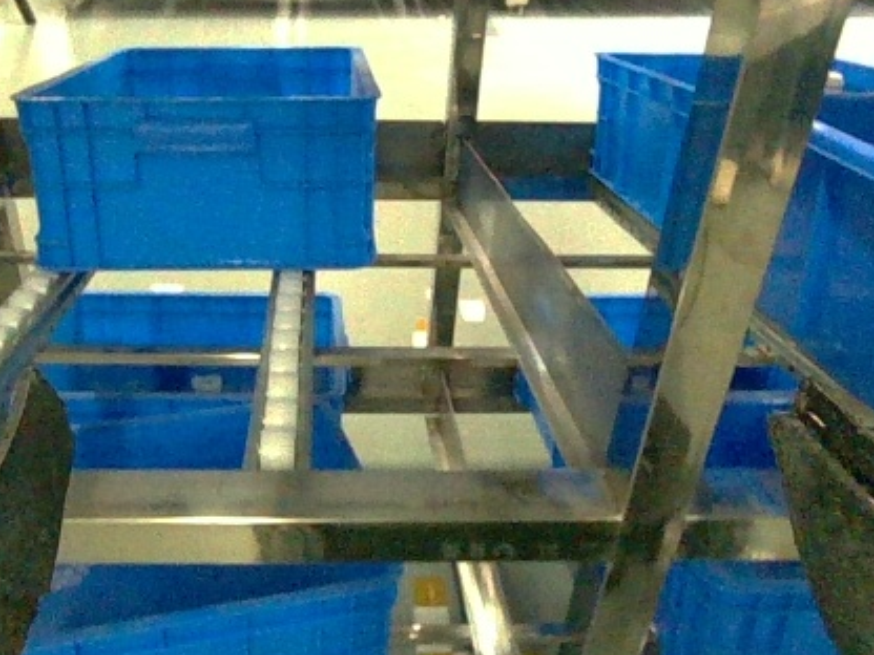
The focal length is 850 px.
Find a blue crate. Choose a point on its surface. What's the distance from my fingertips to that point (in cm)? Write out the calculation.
Where the fingertips would meet: at (431, 422), depth ~ 10.0 cm
Blue crate: at (179, 158), depth ~ 74.3 cm
Ahead = object depth - fingertip depth = 74.3 - 10.0 = 64.3 cm
Right of the fingertips ~ -16.4 cm
Down from the fingertips ~ -8.6 cm
Straight-line distance = sqrt(ahead**2 + right**2 + down**2) = sqrt(64.3**2 + (-16.4)**2 + (-8.6)**2) = 66.9 cm
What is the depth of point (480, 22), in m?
1.054
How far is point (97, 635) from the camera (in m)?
0.666
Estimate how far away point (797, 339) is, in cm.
66.0
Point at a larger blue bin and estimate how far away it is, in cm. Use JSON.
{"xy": [137, 326], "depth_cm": 132.2}
